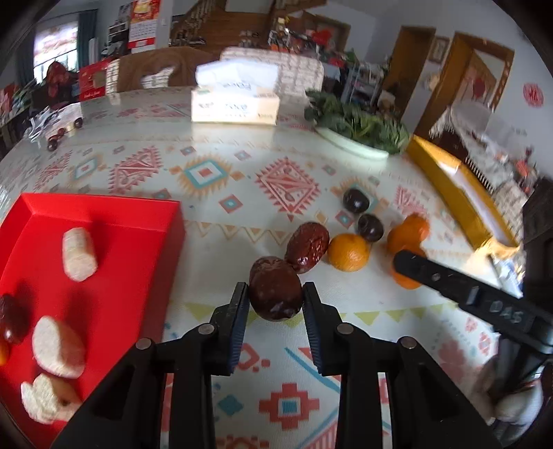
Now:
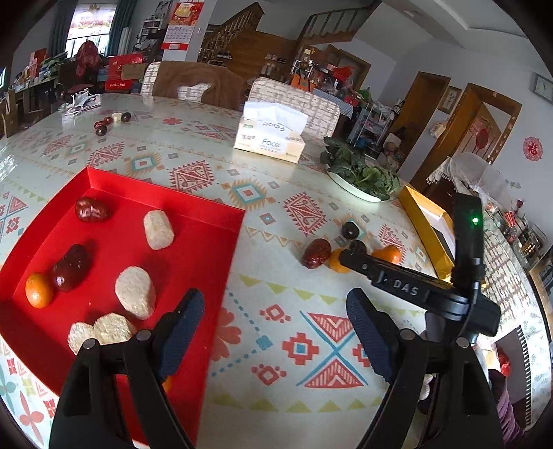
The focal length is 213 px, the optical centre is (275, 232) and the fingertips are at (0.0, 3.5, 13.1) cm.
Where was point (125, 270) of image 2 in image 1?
[38, 323]
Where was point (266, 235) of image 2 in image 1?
[228, 229]
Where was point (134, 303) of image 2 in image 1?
[51, 365]
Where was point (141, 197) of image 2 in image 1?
[69, 213]
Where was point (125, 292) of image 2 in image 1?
[40, 352]
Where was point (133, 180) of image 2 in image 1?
[60, 194]
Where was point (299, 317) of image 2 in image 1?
[284, 359]
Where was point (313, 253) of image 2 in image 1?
[299, 250]
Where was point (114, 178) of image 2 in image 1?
[43, 197]
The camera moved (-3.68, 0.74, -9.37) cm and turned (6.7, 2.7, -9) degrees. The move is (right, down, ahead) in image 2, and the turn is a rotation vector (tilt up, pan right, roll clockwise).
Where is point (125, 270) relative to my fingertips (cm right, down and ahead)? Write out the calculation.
In image 1: (38, 323)
Lens distortion: too large to triangulate
Depth: about 13.7 cm
Right of the camera: about -12.0 cm
Down from the camera: about 3.0 cm
From the fingertips = (right, down, depth) - fingertips = (-12.0, 3.0, 13.7) - (0.0, 3.5, 13.1) = (-12.0, -0.5, 0.6) cm
Would the fingertips close on that exact spot? no
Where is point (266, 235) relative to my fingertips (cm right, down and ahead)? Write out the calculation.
In image 1: (228, 229)
Lens distortion: small
With the camera's turn undone = (228, 229) rotated by (-6.7, -2.7, 9) degrees = (216, 246)
Parallax in x = 216 - 266 = -50 px
Pixels from centre = 216 - 275 = -59 px
Depth = (focal length * move right - pixels from centre * move ahead) / parallax = (213 * (-3.68) - (-59) * (-9.37)) / (-50) = (-783.84 - 552.83) / (-50) = -1336.67 / (-50) = 26.7 cm
Right of the camera = (x - centre x) * depth / focal length = (266 - 275) * 26.7 / 213 = -1.1 cm
Down from the camera = (y - centre y) * depth / focal length = (235 - 232) * 26.7 / 213 = 0.4 cm
From the fingertips = (right, down, depth) - fingertips = (-1.1, 0.4, 26.7) - (0.0, 3.5, 13.1) = (-1.1, -3.1, 13.6) cm
Would the fingertips close on that exact spot? no
